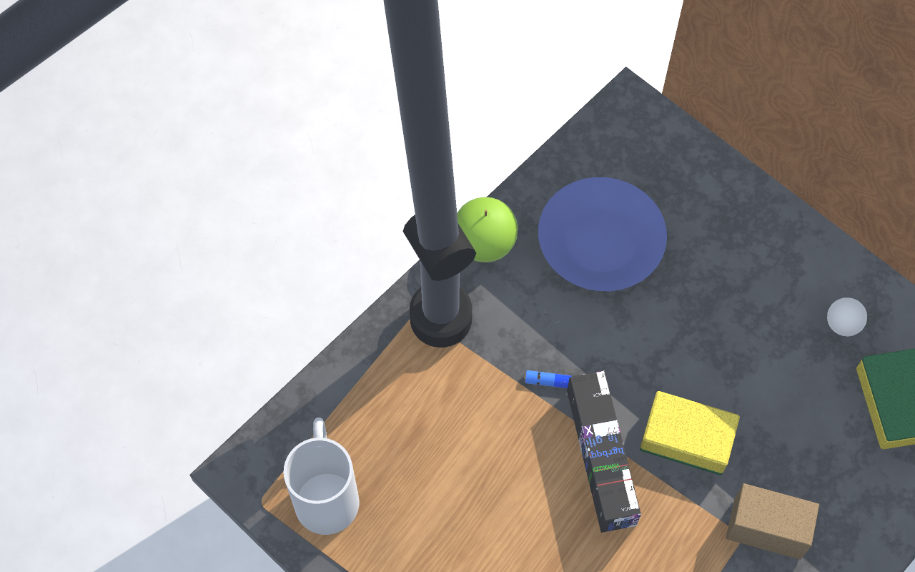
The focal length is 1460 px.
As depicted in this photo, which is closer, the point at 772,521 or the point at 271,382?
the point at 772,521

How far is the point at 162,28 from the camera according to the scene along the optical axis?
100.99 inches

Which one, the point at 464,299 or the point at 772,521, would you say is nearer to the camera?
the point at 772,521

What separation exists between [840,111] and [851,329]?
0.972 feet

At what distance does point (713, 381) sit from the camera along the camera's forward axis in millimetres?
1606

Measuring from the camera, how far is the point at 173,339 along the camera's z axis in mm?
2310

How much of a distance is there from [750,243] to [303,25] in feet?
3.78

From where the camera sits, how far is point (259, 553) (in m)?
2.16

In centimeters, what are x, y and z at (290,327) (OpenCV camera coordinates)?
(-26.5, 6.5, 231.9)

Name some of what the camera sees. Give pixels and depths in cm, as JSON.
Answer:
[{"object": "box", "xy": [603, 452], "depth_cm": 152.2}, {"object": "plate", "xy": [602, 234], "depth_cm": 168.0}]

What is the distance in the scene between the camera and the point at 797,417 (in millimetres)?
1588

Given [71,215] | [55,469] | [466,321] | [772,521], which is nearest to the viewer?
[772,521]

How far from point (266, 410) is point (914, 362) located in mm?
705

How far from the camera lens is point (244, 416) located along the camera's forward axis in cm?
225.4

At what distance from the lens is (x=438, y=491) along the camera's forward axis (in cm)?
154.9

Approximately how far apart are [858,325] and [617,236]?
28.5 cm

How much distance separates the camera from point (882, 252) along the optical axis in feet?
6.20

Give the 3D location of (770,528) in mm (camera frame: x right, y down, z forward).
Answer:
(316, 245, 1476)
